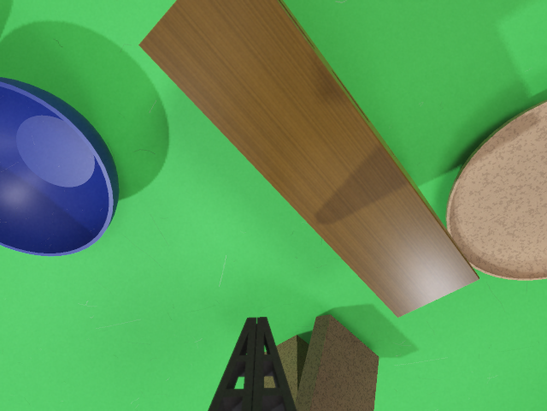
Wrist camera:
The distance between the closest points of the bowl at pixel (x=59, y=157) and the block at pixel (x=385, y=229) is 0.07 m.
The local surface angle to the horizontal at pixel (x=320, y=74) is 0°.
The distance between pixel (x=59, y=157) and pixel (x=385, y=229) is 0.21 m.
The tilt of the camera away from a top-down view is 31°.
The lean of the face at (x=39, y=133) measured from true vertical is 90°.
